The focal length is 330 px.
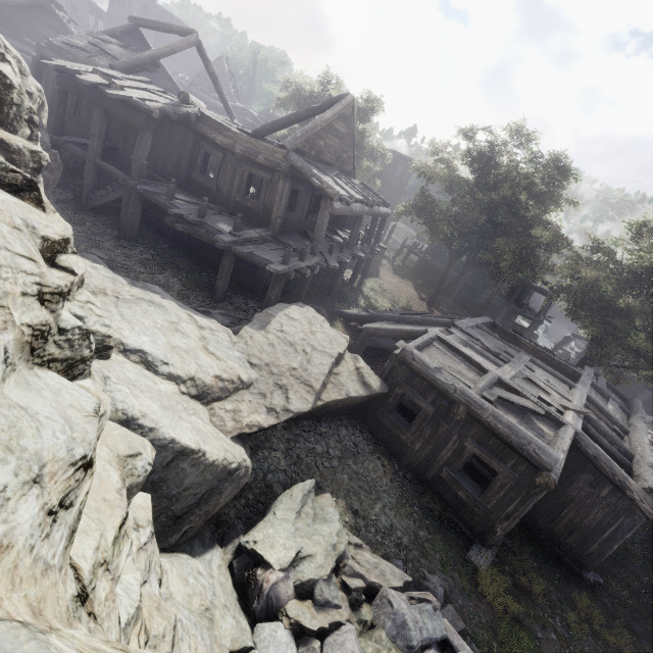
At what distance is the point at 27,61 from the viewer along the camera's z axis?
1922 centimetres

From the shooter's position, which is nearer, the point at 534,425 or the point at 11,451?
the point at 11,451

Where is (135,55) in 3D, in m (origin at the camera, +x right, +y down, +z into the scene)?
(-8.71, -12.34, 14.87)

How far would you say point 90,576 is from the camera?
213 centimetres

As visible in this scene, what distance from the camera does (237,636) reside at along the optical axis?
13.3 ft

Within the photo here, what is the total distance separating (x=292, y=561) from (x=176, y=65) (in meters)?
62.7

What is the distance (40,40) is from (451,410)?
104 ft

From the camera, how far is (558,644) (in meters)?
7.14

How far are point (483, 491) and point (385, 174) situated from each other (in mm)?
31969

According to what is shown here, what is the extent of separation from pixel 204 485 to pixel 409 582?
4.51 m

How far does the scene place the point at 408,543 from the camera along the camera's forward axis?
7.57 metres

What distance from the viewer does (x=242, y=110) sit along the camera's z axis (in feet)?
108

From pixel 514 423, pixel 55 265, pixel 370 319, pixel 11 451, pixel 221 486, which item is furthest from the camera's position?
pixel 370 319

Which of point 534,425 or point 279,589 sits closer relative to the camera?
point 279,589

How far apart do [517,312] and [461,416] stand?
76.8ft

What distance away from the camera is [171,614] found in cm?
319

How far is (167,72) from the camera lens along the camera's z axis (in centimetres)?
2091

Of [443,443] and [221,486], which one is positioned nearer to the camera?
[221,486]

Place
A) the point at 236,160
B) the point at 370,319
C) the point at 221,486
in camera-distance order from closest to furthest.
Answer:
the point at 221,486 → the point at 236,160 → the point at 370,319

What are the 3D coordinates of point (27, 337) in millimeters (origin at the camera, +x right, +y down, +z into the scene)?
(-2112, 76, 2303)

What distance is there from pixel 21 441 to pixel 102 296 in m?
6.48

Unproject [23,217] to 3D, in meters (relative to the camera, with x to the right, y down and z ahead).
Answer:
(-3.01, -1.08, 3.25)

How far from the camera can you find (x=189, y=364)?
20.5 feet
